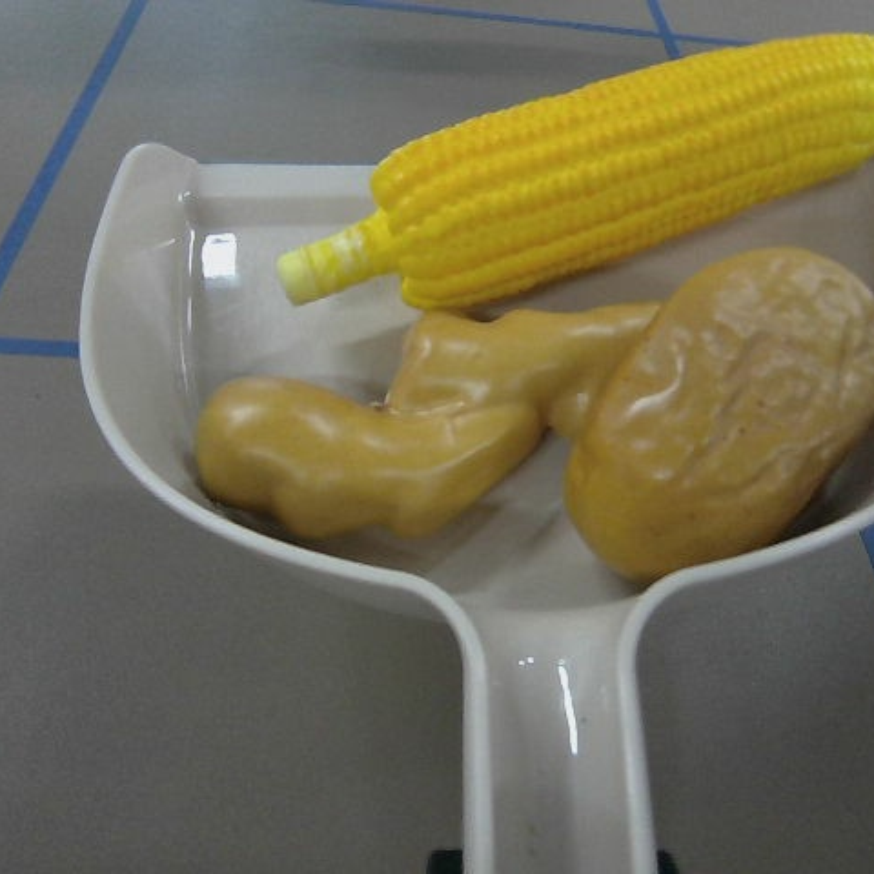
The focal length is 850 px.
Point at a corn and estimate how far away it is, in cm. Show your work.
Location: (545, 190)
Edges: (597, 82), (652, 244)
Apparent size = sqrt((652 - 597)**2 + (244 - 82)**2) = 171 px
Real size ~ 4.4 cm
Depth = focal length * real size / apparent size = 850 * 4.4 / 171 = 21.9 cm
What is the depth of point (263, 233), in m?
0.25
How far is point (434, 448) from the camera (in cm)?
19.0
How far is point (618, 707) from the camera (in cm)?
13.7
